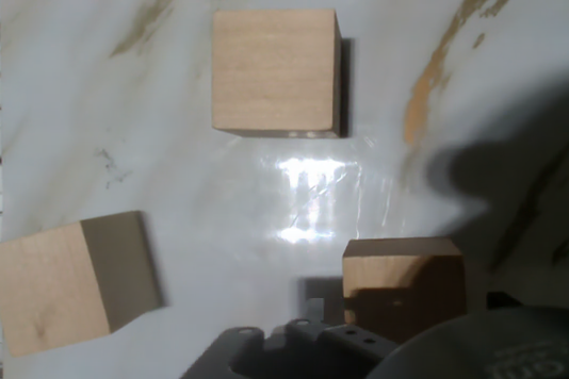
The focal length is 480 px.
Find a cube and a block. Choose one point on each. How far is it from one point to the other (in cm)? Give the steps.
Cube: at (404, 272), depth ≈ 19.1 cm
Block: at (75, 286), depth ≈ 20.4 cm
Gap in the image plane ≈ 13.7 cm
Depth gap = 20.4 - 19.1 = 1.3 cm
Straight-line distance = √(gap in the image plane² + depth gap²) = √(13.7² + 1.3²) = 13.8 cm
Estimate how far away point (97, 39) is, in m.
0.250
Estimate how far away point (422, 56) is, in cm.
23.5
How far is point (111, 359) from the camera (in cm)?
25.7
